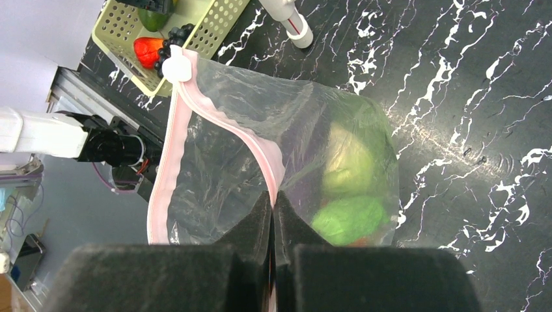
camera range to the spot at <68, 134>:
43 cm
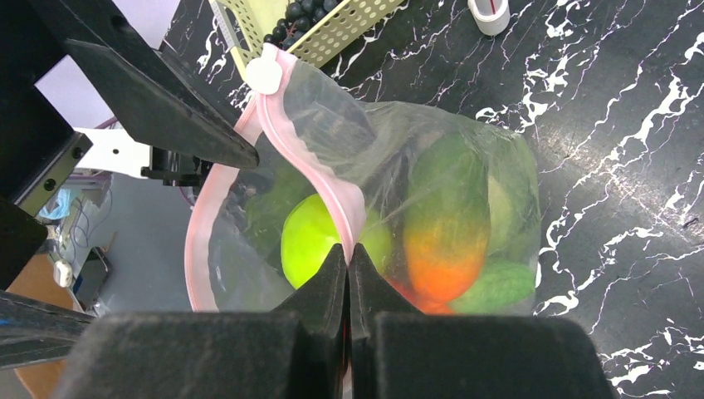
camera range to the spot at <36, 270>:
102 cm
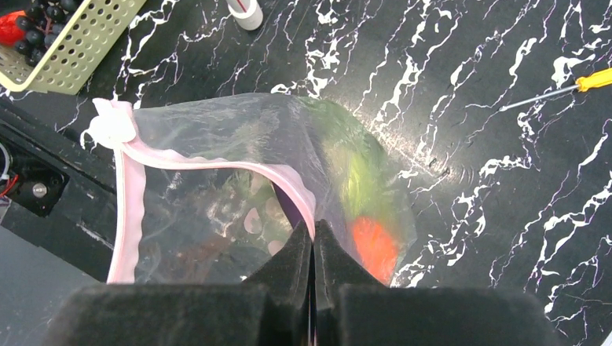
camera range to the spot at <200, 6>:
45 cm
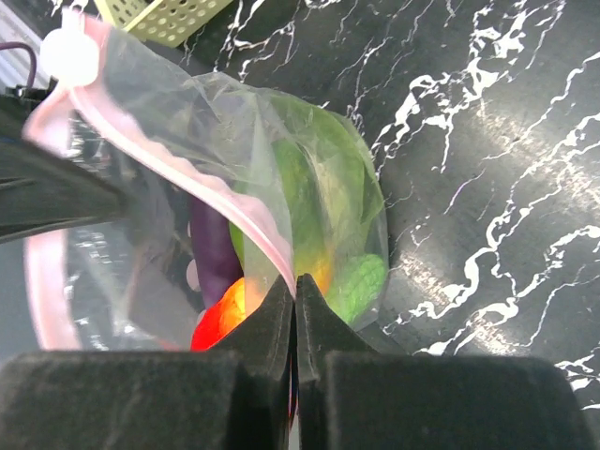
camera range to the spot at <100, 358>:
3 cm
